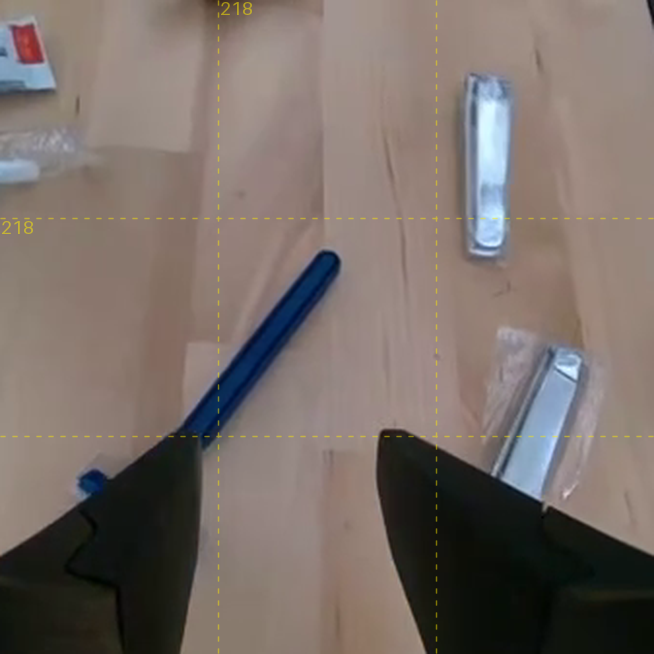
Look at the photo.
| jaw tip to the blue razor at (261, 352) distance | 9.6 centimeters. |
